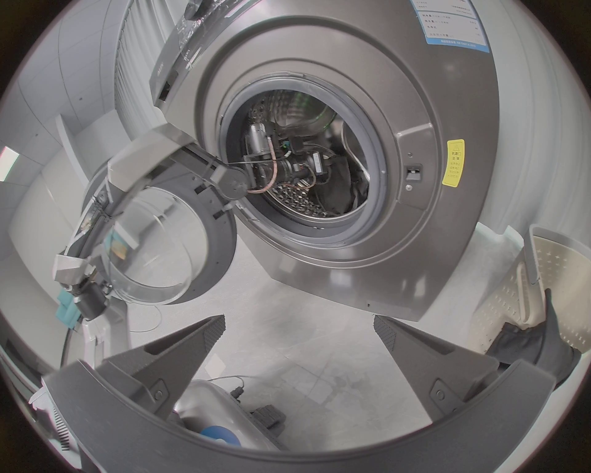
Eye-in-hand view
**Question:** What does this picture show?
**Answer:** It shows a wide-angle view from a gripper's camera of a robot arm reaching into an open grey washing machine.

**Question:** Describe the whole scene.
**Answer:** A grey front-loading washing machine stands with its round door open, and a robot arm reaches into its drum. The dark jaws of a gripper frame the bottom of the view. A light-coloured basket with dark cloth in it is on the right, and pale curtains hang in the background.

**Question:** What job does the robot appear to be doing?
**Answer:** Loading or unloading a washing machine.

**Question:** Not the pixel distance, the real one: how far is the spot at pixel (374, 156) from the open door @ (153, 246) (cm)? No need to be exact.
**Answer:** roughly 51 cm

